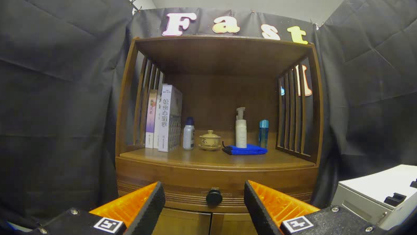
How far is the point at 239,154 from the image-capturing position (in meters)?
0.558

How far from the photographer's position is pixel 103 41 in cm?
90.8

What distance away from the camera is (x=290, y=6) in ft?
5.898

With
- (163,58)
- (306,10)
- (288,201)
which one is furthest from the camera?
(306,10)

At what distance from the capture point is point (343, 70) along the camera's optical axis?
100.1 cm

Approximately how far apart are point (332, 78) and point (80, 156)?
1.878 meters

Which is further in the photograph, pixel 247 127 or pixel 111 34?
pixel 111 34

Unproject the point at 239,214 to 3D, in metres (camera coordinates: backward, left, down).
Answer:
(-0.367, -0.081, 0.285)

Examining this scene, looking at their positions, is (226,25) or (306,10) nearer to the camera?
(226,25)

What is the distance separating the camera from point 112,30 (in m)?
0.979

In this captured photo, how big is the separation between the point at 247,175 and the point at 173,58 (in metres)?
0.498

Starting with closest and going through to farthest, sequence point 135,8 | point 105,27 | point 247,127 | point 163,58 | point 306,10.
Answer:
point 163,58 → point 247,127 → point 105,27 → point 135,8 → point 306,10

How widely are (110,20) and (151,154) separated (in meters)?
1.207

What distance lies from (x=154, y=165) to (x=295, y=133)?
0.455 m

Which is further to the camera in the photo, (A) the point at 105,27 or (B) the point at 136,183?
(A) the point at 105,27

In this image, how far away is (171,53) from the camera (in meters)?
0.530

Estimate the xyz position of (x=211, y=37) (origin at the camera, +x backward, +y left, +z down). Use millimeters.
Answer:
(-429, -8, -255)

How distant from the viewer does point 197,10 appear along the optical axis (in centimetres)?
132.7

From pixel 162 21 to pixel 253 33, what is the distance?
84.1 centimetres

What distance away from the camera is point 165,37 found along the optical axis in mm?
436

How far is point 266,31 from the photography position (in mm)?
1267

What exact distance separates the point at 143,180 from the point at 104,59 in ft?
3.202

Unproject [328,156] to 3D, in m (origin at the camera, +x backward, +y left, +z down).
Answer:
(-1.095, -0.953, 0.370)
